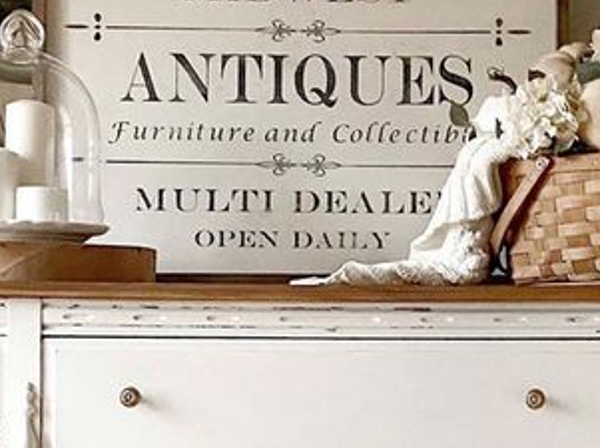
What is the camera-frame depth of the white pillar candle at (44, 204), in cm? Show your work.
Edges: (15, 204), (67, 204)
Actual size across the view ≈ 7.5 cm
Size in the image = 67 - 15 = 52 px
Focal length ≈ 1570 px
Distance = focal length * actual size / size in the image = 1570 * 7.5 / 52 = 226.4 cm
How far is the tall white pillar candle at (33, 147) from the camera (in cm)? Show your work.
Edges: (30, 98), (29, 185)
Actual size across the view ≈ 12.8 cm
Size in the image = sqrt((30 - 29)^2 + (185 - 98)^2) = 87 px
Distance = focal length * actual size / size in the image = 1570 * 12.8 / 87 = 231.0 cm
